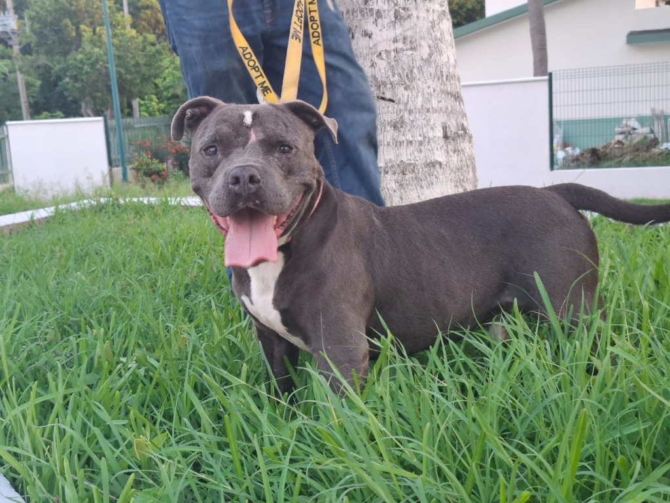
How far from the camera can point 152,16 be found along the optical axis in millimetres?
39031

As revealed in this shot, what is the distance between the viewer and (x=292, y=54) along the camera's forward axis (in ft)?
10.4

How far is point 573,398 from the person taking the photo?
203 cm

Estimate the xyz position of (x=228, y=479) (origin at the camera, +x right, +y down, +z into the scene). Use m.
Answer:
(-0.31, 0.66, 2.00)

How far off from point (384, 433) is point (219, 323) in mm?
1370

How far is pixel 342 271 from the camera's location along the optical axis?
8.29ft

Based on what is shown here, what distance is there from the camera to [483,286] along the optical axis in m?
2.77

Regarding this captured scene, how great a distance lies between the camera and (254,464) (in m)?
1.97

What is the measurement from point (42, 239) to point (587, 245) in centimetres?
429

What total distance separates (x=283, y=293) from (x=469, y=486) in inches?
40.7

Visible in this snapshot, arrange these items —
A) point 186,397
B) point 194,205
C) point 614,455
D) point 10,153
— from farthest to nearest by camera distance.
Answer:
point 10,153
point 194,205
point 186,397
point 614,455

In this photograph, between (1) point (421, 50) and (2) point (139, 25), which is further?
(2) point (139, 25)

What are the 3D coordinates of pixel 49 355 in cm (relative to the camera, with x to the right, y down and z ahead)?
(-116, 42, 280)

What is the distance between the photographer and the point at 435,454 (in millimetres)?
1804

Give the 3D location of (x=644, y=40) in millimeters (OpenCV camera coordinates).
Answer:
(8539, -5828, 19094)

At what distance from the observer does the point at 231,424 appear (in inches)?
85.5

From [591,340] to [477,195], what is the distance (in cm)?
83

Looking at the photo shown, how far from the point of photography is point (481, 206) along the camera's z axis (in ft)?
9.36

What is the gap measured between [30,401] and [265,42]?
2.05 meters

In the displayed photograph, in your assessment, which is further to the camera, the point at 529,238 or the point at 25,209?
the point at 25,209

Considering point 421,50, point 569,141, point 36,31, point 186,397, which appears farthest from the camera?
point 36,31

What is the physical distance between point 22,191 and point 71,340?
11.3 metres

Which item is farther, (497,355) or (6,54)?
(6,54)
